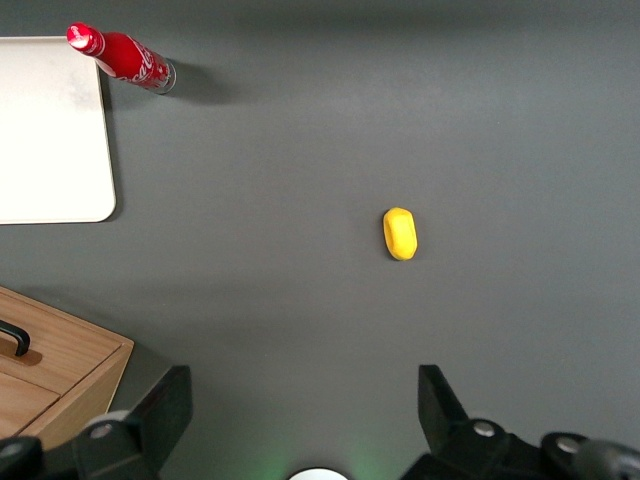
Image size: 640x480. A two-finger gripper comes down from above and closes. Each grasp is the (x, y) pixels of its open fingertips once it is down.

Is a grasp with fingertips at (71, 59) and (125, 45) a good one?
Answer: Yes

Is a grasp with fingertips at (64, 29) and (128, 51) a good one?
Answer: Yes

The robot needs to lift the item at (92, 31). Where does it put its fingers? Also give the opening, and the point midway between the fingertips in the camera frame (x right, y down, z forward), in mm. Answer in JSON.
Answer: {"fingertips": [[95, 71], [112, 27]], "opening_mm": 51, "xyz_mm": [-239, -207, 413]}

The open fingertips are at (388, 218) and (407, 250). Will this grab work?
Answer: No

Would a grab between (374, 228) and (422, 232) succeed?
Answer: Yes

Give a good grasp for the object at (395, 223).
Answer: [[378, 235], [418, 229]]

